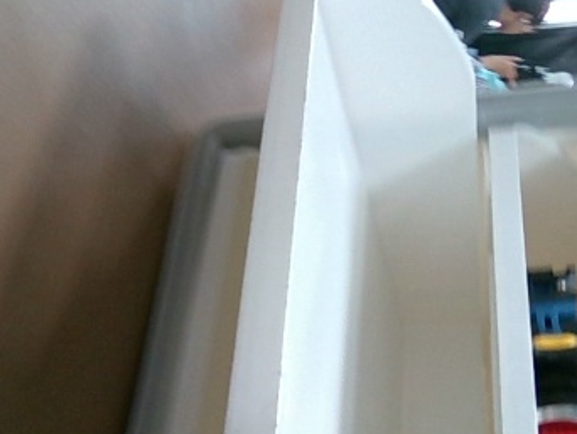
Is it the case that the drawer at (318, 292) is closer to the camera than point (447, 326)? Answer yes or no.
Yes.
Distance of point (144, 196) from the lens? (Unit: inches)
11.3in.
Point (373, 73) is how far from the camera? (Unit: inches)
11.1in.
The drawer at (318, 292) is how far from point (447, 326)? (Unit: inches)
5.8in.
